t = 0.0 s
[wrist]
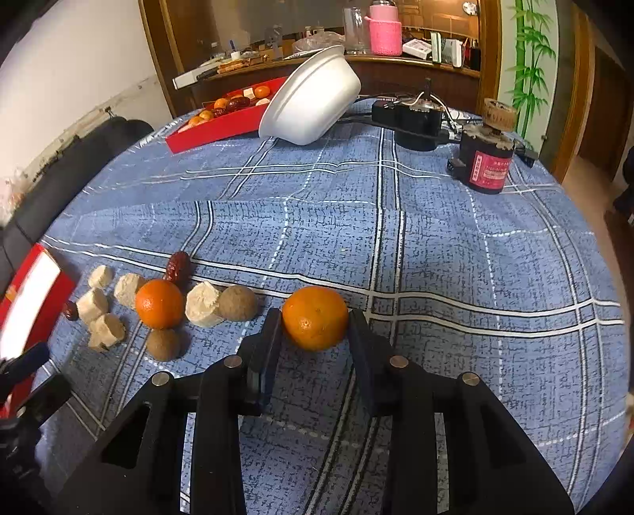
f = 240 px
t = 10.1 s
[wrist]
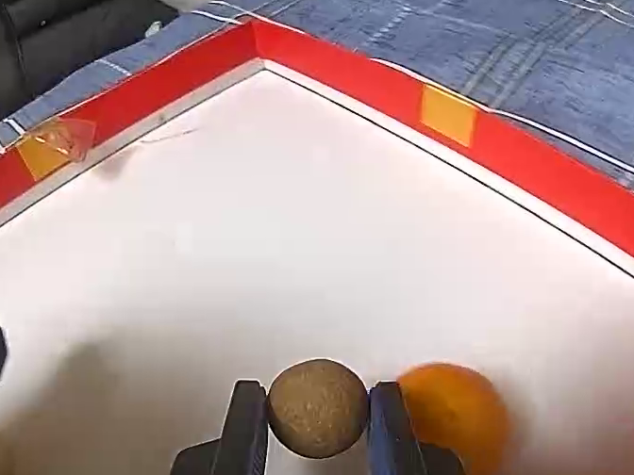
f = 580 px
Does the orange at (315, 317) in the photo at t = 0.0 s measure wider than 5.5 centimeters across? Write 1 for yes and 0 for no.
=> 0
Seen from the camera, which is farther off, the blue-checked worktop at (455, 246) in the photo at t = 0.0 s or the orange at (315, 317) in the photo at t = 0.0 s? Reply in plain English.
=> The more distant is the blue-checked worktop.
